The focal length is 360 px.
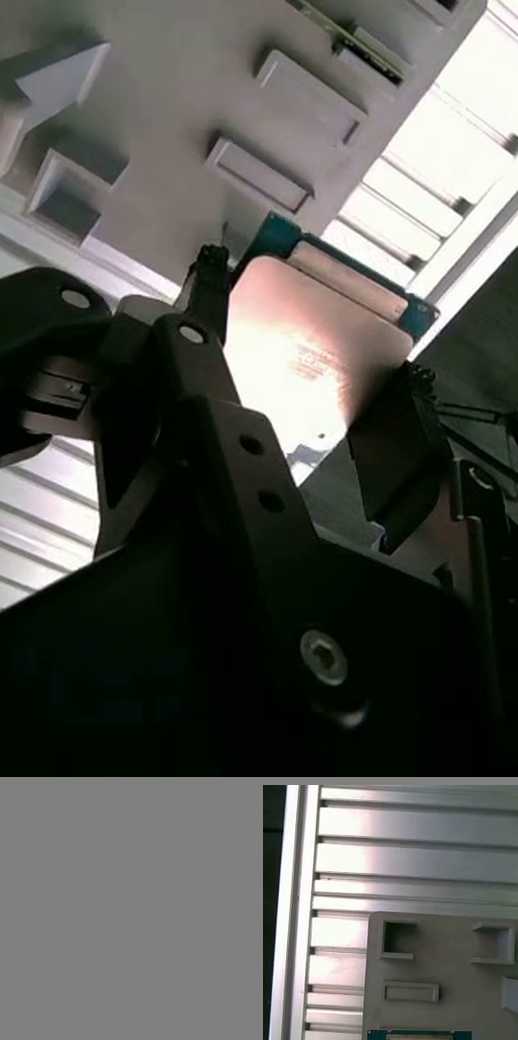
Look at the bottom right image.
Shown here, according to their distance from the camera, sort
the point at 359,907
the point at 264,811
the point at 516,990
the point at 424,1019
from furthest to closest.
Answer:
the point at 264,811
the point at 359,907
the point at 424,1019
the point at 516,990

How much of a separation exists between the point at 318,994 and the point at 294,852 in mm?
153

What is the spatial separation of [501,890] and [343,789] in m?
0.203

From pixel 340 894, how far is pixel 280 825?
0.998 m

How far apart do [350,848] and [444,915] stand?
0.123 metres

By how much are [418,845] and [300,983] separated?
0.634ft

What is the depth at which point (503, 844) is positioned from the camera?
0.384 meters

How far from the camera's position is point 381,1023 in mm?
358

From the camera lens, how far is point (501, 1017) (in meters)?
0.357

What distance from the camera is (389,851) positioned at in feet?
1.269

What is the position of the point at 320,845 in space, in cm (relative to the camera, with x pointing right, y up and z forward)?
(-7.4, 7.1, 38.9)

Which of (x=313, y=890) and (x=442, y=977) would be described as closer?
(x=442, y=977)

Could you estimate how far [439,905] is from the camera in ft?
1.244

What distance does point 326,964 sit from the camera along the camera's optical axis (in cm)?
37.6

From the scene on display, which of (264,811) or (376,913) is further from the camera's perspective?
(264,811)

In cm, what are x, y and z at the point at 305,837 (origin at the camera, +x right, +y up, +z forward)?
(-9.1, 8.0, 39.0)

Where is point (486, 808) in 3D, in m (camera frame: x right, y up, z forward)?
(0.104, 0.111, 0.389)

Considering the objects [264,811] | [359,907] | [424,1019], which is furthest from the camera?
[264,811]

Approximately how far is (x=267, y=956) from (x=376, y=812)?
37.76 inches

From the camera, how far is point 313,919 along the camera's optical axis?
15.00 inches

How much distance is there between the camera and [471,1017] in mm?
358

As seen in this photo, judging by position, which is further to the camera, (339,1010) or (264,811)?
(264,811)

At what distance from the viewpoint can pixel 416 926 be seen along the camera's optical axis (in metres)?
0.369
